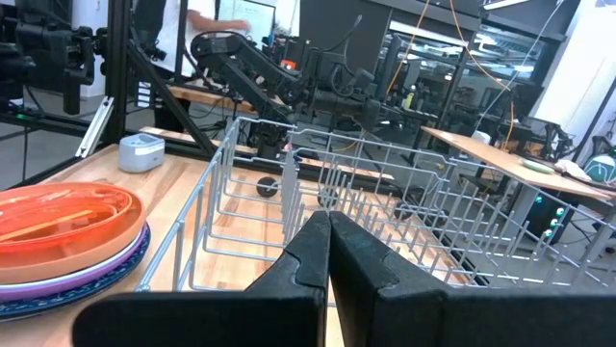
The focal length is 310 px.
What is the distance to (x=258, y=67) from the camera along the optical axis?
73.5cm

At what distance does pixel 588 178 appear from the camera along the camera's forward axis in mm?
2789

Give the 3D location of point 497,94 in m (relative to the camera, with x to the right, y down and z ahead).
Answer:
(2.514, -1.015, 4.131)

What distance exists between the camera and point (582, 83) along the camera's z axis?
3.814 metres

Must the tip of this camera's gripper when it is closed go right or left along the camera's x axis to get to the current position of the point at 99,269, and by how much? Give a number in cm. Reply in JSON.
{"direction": "left", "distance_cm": 21.3}

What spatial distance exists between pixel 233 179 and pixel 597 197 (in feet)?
9.502

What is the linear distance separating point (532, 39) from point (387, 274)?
5.501m

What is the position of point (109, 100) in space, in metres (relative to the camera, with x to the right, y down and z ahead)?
(-0.435, -0.156, 0.687)

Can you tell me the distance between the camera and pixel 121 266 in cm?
32.7

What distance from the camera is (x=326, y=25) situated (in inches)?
160.06

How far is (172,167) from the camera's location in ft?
2.249

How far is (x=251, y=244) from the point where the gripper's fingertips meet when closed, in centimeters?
40.0

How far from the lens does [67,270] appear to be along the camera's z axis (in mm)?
284

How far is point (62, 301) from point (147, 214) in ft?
0.731

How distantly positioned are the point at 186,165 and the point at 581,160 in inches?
166.95

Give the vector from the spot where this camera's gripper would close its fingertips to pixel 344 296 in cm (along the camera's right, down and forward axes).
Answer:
(-0.1, 1.4, -2.6)

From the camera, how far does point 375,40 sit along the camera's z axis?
416.2 centimetres

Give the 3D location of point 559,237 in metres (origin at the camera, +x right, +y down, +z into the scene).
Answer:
(2.463, 0.641, 3.035)

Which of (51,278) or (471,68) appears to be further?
(471,68)

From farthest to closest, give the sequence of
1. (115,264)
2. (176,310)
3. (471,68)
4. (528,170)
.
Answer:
(471,68)
(528,170)
(115,264)
(176,310)

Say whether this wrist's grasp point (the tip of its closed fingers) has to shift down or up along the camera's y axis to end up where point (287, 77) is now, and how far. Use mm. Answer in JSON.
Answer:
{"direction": "up", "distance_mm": 234}

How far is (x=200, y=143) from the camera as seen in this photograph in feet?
2.456

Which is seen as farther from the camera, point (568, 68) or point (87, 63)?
point (568, 68)

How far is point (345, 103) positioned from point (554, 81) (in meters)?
4.703

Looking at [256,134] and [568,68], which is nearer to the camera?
[256,134]

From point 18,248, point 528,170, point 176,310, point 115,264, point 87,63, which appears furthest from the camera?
point 528,170

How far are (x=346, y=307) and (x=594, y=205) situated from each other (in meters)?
3.504
